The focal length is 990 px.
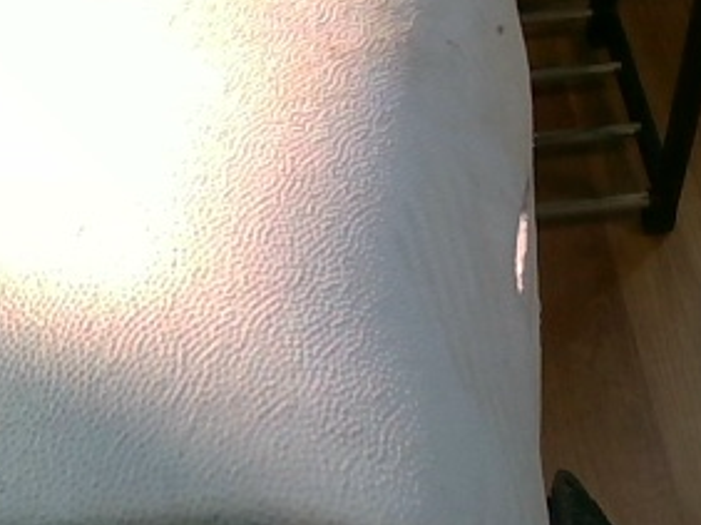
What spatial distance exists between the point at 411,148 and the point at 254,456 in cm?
3.2

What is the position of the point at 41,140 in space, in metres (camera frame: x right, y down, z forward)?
(-0.026, -0.010, 0.087)

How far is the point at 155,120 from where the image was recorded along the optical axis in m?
0.086

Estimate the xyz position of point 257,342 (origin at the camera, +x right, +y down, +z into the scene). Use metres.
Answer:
(-0.007, 0.006, 0.073)

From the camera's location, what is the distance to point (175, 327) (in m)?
0.074

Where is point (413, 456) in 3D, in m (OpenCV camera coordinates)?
(0.005, 0.014, 0.071)

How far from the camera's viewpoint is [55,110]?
0.292ft

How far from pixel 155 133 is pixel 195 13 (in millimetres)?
15

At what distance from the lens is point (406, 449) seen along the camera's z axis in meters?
0.071

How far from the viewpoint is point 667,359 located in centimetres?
59.4

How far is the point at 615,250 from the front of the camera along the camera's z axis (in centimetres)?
64.8

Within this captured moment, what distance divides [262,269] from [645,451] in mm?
527

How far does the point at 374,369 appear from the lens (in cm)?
7.3

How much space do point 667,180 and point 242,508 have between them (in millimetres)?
591

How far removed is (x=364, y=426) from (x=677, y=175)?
58.3cm

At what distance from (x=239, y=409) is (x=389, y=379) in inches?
0.44

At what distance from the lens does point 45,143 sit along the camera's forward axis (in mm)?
87

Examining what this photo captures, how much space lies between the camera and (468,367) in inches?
3.11
